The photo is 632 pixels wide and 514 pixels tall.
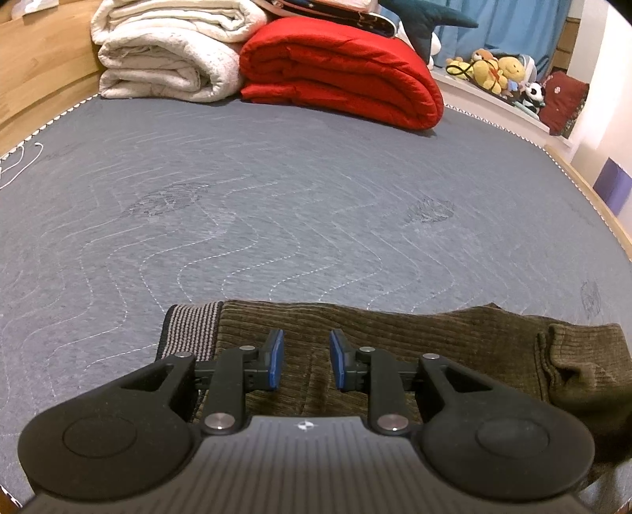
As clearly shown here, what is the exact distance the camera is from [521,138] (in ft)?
3.598

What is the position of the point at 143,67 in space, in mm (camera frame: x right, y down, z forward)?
(-505, -601, 635)

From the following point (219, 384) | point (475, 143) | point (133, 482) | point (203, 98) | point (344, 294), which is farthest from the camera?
point (475, 143)

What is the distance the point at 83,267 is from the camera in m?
0.289

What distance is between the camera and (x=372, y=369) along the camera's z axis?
0.090m

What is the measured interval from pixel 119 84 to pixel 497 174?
120.7cm

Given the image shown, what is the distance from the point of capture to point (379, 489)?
4.1 centimetres

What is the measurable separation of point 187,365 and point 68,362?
0.826 feet

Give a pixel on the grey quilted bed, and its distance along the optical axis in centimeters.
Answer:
(277, 198), 43.1 centimeters

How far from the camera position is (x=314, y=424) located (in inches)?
2.36

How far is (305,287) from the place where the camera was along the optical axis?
325mm

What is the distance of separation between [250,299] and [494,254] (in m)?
0.393

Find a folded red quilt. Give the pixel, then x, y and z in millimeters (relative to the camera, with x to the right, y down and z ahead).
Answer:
(344, 71), at (92, -499, 636)

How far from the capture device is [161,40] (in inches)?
21.83

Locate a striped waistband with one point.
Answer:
[190, 332]

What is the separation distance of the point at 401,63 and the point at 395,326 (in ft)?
2.258

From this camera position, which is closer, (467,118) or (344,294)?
(344,294)

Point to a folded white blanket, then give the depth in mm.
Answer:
[170,55], 609 mm

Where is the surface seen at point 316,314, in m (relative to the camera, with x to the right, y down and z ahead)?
(0.005, 0.036, 0.211)

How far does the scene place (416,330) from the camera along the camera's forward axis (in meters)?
0.215

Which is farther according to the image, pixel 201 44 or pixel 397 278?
pixel 201 44
